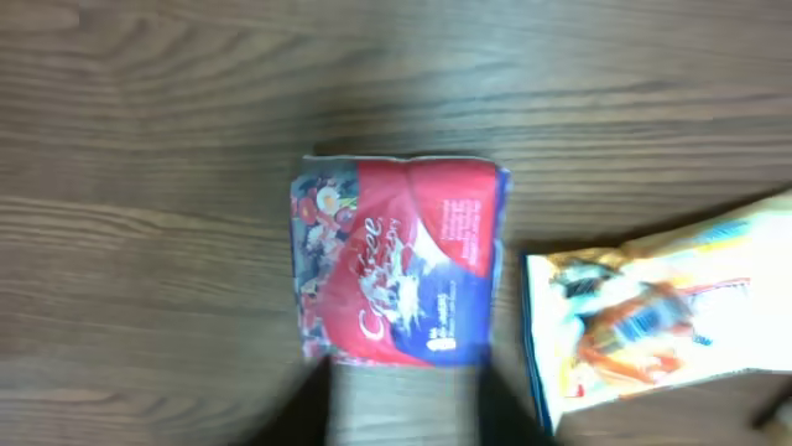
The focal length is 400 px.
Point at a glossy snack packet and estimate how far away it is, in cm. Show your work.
Pixel: (397, 218)
Edge pixels: (293, 261), (499, 261)
Size in the image = 499 − 293 = 206 px
True size ≈ 12.0 cm
Distance from the camera = focal length × true size / size in the image = 400 × 12.0 / 206 = 23.3 cm
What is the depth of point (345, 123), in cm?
26.2
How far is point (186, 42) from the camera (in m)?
0.246
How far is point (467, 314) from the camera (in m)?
0.242
